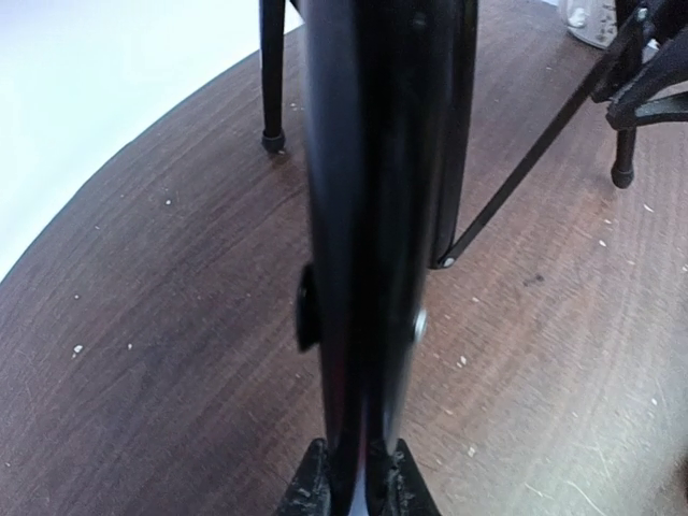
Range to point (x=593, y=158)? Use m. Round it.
Point (x=593, y=158) is at a depth of 0.24 m.
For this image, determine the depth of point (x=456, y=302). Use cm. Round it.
From where the picture was taken, point (x=456, y=302) is about 20 cm away.
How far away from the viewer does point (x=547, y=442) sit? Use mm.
Along the camera's viewing axis, point (x=547, y=442) is 154 mm out.
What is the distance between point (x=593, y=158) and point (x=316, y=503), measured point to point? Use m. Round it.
Point (x=316, y=503) lies at a distance from point (x=593, y=158) of about 0.31 m.
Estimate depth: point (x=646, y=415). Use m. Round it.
The estimated depth of point (x=646, y=415) from the camera is 0.15 m.
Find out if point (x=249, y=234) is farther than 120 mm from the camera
Yep
